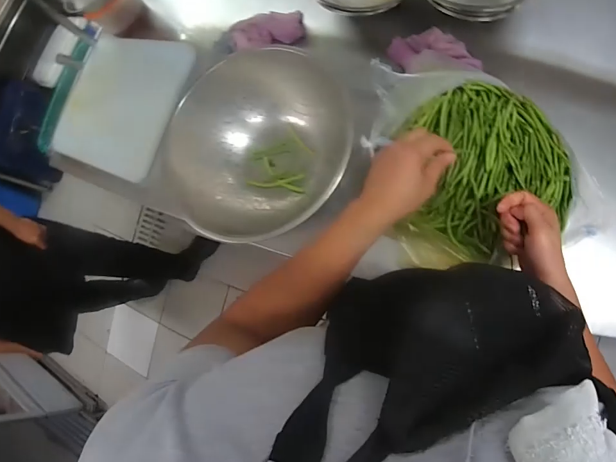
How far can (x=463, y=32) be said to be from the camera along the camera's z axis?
76.4cm

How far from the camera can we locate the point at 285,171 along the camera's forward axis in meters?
0.74

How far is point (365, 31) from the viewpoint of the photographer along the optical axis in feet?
3.37

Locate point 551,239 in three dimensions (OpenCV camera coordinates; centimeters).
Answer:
(28.6, 1.8, 40.5)

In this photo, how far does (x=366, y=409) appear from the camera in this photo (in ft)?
0.72

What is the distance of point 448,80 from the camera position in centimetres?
53.9

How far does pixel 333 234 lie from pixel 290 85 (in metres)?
0.38

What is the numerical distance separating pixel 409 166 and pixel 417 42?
357 mm

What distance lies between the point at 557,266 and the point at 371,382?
1.013ft

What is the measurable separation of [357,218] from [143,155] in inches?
24.20

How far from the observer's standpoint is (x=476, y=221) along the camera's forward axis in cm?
52.9

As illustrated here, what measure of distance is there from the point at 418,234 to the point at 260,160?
0.35m

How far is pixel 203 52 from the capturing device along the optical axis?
818 mm

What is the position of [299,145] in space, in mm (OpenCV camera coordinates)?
(-16, -159, 727)

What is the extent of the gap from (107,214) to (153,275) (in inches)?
23.97

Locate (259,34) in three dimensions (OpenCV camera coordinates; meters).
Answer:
(-0.111, -0.418, 0.774)

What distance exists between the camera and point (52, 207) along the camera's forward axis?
7.605 feet

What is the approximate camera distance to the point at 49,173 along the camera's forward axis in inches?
86.15
